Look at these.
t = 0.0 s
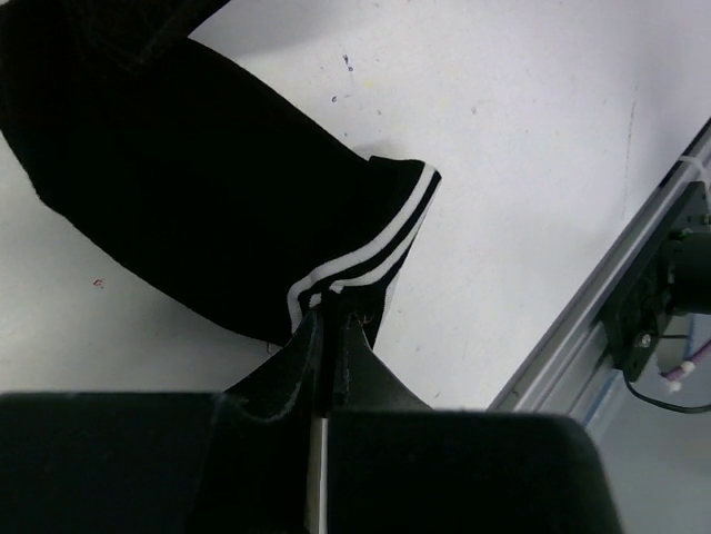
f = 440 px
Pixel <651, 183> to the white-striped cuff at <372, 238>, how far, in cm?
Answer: 30.7 cm.
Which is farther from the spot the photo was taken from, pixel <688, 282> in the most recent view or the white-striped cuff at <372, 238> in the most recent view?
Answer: Pixel <688, 282> in the most recent view.
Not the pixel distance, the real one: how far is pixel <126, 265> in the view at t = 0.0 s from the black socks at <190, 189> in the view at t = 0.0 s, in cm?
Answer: 2.9 cm.
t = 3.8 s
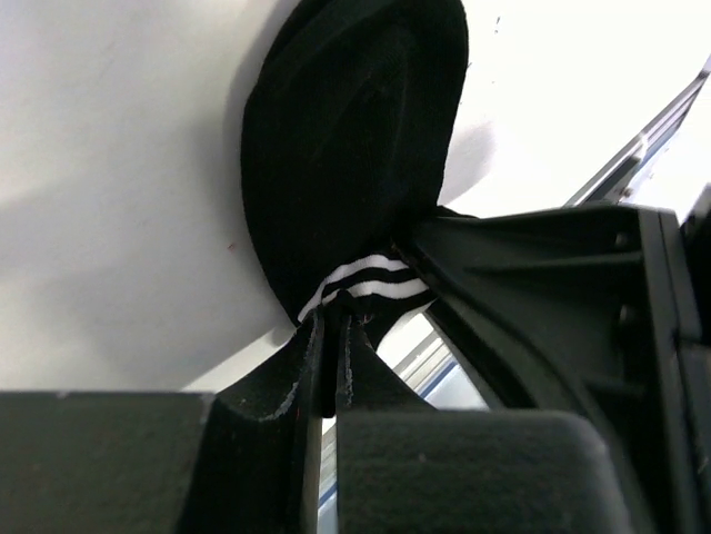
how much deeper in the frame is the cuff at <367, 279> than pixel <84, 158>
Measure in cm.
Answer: 7.1 cm.
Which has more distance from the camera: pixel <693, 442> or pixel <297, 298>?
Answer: Pixel <297, 298>.
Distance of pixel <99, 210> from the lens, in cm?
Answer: 8.2 cm.
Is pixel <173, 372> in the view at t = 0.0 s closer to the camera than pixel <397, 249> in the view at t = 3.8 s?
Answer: Yes.
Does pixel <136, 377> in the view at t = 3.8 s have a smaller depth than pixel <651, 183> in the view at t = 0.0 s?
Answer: Yes.
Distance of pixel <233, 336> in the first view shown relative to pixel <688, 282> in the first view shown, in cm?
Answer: 33.6 cm.
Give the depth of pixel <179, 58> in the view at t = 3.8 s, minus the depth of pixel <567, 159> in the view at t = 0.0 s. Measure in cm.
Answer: -18.6 cm.
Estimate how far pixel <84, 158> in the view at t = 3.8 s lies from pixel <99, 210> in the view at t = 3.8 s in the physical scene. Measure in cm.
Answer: 1.1 cm.
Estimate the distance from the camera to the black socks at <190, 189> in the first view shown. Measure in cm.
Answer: 13.2 cm.
